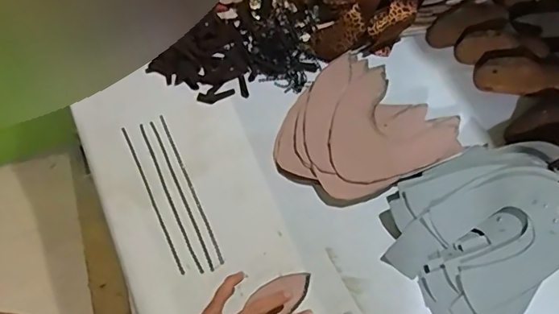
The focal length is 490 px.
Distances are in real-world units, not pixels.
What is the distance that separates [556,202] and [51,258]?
1.467m

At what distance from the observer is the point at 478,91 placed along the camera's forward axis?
748 mm

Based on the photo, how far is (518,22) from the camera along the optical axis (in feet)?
2.619

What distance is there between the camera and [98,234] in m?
1.423

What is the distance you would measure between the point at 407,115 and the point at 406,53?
13.3cm

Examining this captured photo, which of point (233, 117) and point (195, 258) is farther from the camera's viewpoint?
point (233, 117)

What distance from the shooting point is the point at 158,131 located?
2.352 feet

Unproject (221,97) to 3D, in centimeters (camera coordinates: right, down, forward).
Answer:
(-8.9, -9.0, 74.5)

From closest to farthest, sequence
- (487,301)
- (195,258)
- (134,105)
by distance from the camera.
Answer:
(487,301)
(195,258)
(134,105)

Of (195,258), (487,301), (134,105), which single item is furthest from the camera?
(134,105)

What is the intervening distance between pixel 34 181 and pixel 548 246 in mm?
1478

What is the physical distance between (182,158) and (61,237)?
3.484 ft

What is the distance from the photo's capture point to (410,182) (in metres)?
0.650

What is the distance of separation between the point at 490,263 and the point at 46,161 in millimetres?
1387

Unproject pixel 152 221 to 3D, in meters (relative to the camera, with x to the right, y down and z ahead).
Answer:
(-0.171, 0.087, 0.658)

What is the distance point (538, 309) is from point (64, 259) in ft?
4.562

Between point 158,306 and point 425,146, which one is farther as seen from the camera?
point 425,146

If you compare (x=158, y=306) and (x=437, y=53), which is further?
(x=437, y=53)

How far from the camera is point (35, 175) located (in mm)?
1553

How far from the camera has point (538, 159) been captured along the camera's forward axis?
617mm

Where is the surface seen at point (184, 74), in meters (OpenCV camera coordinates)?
(-0.146, -0.128, 0.754)

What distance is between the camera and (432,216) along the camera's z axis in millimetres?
623

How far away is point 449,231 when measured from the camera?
2.037 feet
